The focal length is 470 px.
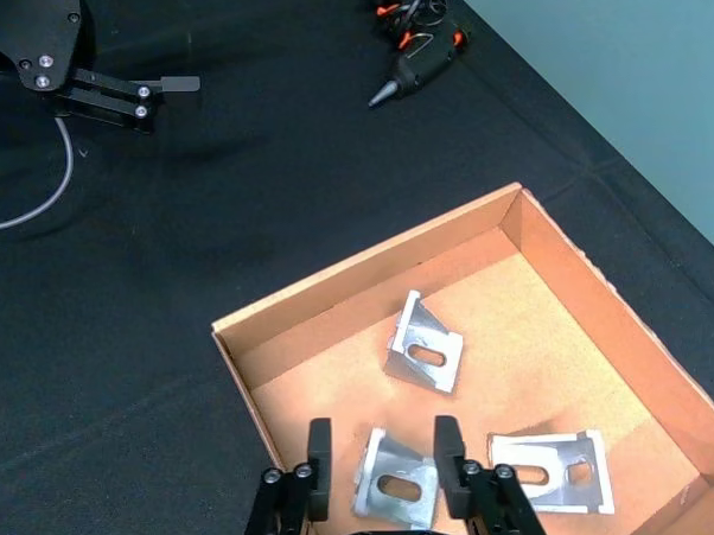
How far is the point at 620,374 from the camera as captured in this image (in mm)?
277

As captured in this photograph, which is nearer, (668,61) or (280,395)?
(280,395)

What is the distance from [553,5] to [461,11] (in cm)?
8.2

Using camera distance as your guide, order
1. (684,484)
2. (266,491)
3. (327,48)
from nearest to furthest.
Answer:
1. (266,491)
2. (684,484)
3. (327,48)

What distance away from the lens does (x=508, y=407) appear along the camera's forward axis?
0.857 ft

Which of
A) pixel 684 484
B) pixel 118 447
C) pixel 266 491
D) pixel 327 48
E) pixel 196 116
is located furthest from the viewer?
pixel 327 48

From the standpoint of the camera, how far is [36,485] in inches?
8.61

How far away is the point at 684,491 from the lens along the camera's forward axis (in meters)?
0.25

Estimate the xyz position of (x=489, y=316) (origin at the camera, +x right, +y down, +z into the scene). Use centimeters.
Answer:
(8.1, 3.0, 28.7)

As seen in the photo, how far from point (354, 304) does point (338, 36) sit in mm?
249

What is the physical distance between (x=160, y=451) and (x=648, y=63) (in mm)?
408

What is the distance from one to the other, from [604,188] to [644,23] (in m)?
0.12

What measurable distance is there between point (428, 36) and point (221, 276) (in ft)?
0.82

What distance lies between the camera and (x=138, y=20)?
38.2 centimetres

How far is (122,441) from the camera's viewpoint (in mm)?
232

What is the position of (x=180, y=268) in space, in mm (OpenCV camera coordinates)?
(-107, 1, 282)

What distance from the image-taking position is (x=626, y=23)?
1.126ft

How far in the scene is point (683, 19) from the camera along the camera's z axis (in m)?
0.31

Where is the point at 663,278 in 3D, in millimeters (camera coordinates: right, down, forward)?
(205, 7, 314)

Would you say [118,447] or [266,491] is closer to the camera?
[266,491]

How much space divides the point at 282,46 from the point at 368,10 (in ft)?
0.30

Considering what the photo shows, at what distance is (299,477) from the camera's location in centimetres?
13.2

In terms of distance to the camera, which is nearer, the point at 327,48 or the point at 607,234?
the point at 607,234
